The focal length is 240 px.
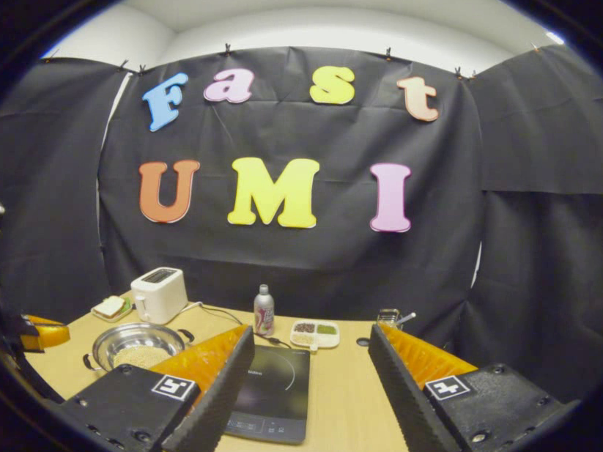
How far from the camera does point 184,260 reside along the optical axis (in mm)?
972

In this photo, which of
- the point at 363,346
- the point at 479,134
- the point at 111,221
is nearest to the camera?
the point at 363,346

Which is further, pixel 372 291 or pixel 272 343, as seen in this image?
pixel 372 291

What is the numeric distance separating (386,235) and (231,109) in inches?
36.51

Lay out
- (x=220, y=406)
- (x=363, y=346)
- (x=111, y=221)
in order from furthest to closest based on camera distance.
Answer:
(x=111, y=221) → (x=363, y=346) → (x=220, y=406)

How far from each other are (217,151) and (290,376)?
3.234ft

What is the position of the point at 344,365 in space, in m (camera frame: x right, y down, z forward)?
(0.116, 0.431, 0.536)

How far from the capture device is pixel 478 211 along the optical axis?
766 millimetres

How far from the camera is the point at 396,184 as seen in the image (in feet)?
2.758

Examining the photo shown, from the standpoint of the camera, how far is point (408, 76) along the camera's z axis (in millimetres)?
850

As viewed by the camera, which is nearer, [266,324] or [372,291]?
[266,324]

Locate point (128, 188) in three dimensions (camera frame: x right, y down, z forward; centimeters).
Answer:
(-87.3, -22.8, 94.3)

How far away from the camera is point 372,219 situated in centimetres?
87.8

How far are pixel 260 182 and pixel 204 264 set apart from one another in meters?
0.474

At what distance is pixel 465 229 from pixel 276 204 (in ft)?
2.544

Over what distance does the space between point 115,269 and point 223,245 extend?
0.743m

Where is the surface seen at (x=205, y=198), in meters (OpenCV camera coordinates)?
(-0.413, -0.140, 0.955)

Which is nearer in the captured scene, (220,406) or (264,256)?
(220,406)

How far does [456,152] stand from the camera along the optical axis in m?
0.795

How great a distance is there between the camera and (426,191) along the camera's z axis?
83.4 centimetres

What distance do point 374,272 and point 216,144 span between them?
911 millimetres

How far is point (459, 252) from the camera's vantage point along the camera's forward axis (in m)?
0.788

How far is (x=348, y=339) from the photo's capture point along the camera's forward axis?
26.44 inches
